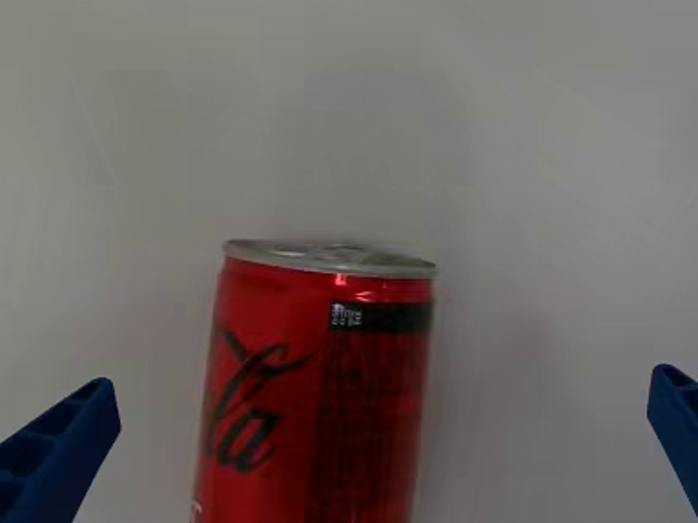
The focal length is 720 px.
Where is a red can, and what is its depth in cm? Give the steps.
Location: (307, 494)
Edge pixels: (195, 478), (412, 504)
Span in pixels = √((412 - 195)² + (504 - 478)²) = 219 px
Physical span ≈ 5.0 cm
Distance = focal length × physical span / span in pixels = 720 × 5.0 / 219 = 16.4 cm
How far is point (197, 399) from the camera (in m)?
0.201
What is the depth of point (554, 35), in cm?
19.7
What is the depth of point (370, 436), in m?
0.155
